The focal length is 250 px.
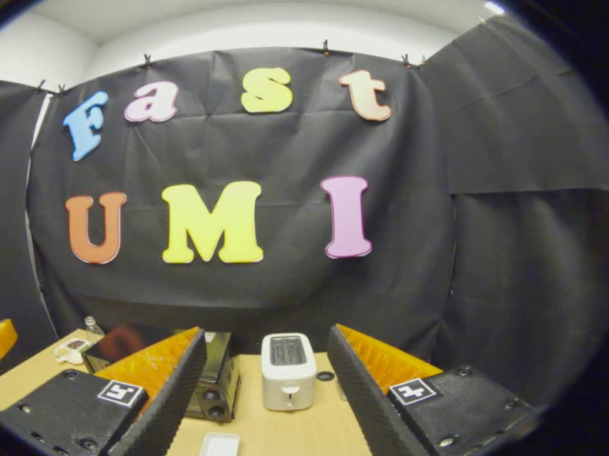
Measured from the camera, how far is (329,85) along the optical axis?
832 mm

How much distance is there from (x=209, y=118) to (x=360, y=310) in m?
0.967

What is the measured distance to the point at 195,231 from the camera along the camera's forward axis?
77.7 centimetres

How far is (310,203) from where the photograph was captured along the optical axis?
819 millimetres

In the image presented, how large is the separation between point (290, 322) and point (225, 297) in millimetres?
250

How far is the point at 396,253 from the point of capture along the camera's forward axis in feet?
2.805

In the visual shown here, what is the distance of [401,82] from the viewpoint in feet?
2.745

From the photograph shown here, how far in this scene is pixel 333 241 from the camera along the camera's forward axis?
82.3cm

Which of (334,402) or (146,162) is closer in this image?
(334,402)

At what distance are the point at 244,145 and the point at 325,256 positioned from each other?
0.510 meters

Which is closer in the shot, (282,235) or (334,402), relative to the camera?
(334,402)

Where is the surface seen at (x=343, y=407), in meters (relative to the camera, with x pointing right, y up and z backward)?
(0.127, -0.495, -0.457)

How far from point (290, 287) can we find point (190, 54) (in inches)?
47.11

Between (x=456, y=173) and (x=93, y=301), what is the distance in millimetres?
1561

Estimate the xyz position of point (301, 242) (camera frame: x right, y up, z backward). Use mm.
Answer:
(-9, -54, -812)

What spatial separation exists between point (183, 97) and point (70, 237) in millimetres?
816

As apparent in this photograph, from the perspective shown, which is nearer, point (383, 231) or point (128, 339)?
point (128, 339)

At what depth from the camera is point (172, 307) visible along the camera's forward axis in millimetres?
753

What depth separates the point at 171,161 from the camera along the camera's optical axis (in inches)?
30.15

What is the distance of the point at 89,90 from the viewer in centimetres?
64.8

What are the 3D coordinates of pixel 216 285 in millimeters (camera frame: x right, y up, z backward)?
(-292, -223, -781)
